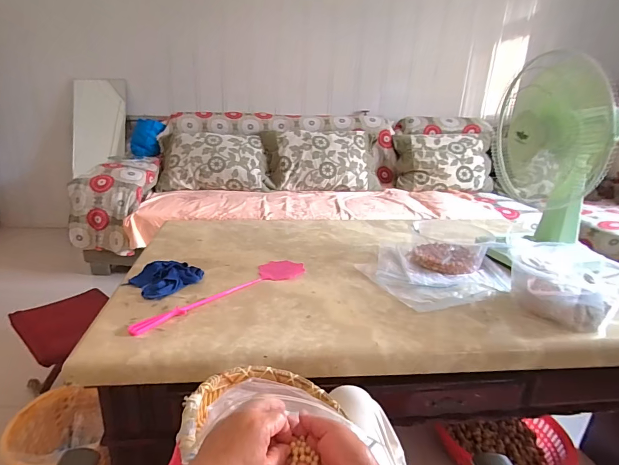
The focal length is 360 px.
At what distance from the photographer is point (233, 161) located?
89.50 inches

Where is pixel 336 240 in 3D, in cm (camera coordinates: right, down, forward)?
(8.8, 2.9, 129.3)

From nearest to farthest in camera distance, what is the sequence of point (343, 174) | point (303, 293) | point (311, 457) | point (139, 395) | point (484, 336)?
point (311, 457) < point (139, 395) < point (484, 336) < point (303, 293) < point (343, 174)

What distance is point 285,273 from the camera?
994mm

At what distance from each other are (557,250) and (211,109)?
93.31 inches

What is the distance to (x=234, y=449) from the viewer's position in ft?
1.102

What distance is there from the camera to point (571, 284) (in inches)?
35.68

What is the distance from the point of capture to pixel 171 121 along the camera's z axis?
2.392m

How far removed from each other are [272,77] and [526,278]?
2265mm

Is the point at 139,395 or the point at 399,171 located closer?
the point at 139,395

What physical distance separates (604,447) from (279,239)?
3.605ft

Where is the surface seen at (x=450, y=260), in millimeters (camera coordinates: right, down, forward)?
(419, 84, 1140)

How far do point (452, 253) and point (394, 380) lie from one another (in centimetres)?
54.6

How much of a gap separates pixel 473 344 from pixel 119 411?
719 mm

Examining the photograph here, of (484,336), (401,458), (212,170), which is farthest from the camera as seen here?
(212,170)

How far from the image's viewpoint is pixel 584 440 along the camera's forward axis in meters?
1.160

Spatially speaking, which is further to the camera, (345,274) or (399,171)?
(399,171)

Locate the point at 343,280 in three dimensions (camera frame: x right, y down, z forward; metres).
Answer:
(0.087, 0.130, 0.990)

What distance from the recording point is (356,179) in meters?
2.540

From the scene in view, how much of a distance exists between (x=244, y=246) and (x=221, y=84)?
1859mm

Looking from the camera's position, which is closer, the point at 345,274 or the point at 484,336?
the point at 484,336

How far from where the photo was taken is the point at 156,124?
7.744 ft

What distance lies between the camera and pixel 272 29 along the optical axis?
8.405 feet
